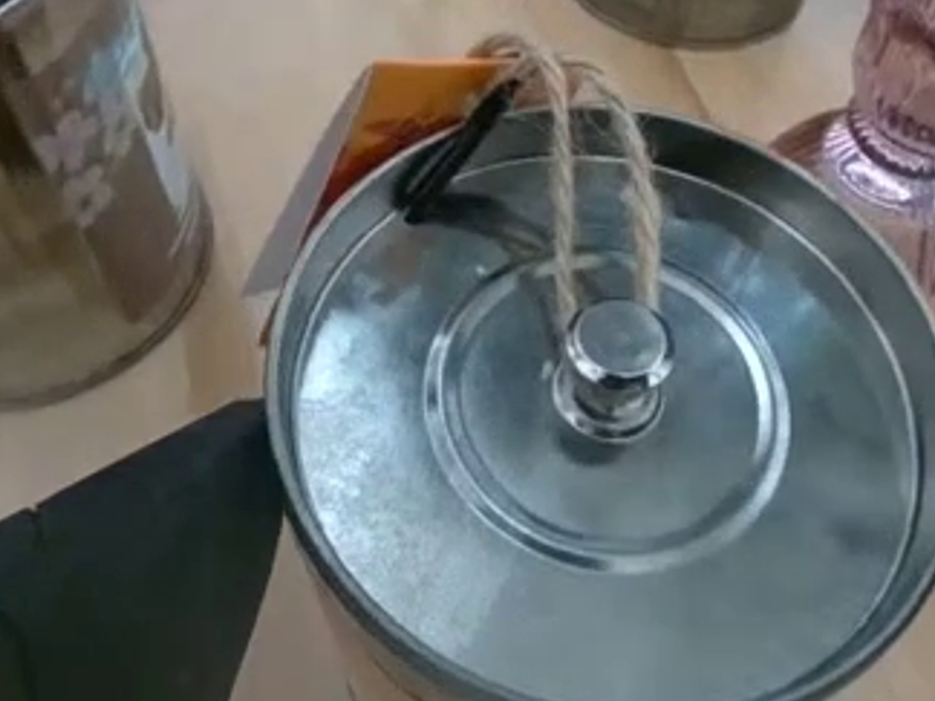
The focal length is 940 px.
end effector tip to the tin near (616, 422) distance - 10 mm
